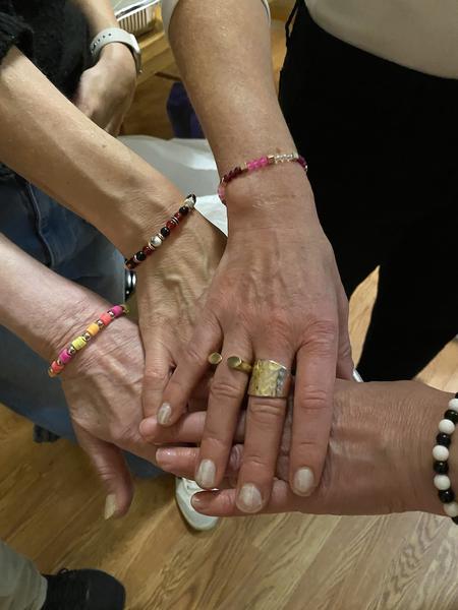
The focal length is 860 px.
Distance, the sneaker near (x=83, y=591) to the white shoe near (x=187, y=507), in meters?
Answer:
~0.18 meters
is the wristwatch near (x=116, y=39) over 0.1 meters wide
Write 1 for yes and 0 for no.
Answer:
0
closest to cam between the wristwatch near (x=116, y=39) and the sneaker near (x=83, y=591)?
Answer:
the wristwatch
